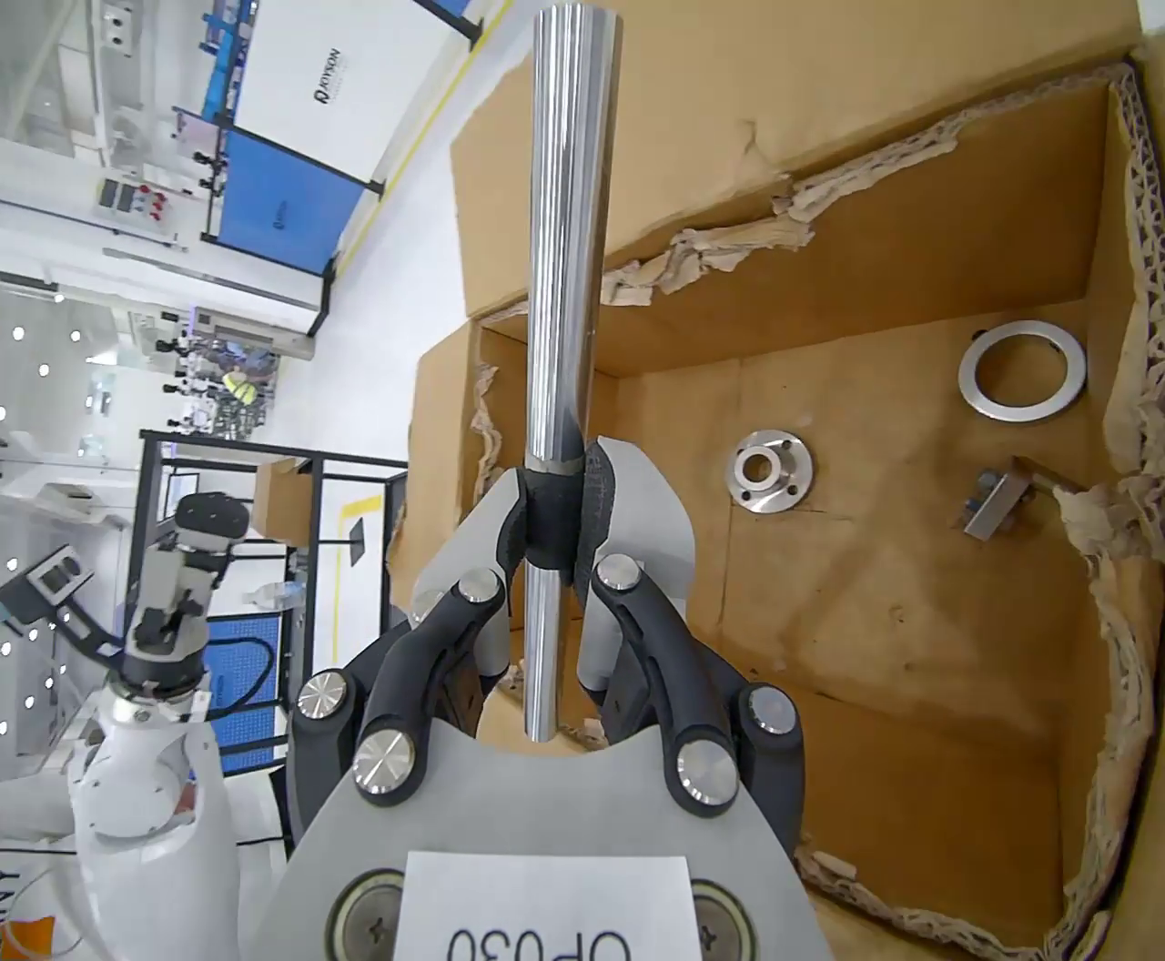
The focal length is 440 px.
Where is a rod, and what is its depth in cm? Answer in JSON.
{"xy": [570, 227], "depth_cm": 8.3}
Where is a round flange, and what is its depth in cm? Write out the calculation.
Position in the image: (767, 470)
Endpoints: (727, 472), (813, 472)
Apparent size = 813 - 727 = 86 px
Physical size: about 5.3 cm
Distance = focal length * physical size / apparent size = 440 * 5.3 / 86 = 27.1 cm
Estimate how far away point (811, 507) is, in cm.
27.1
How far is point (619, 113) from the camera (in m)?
0.187
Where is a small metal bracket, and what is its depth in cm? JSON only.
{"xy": [997, 501], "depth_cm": 19.3}
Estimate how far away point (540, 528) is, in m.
0.118
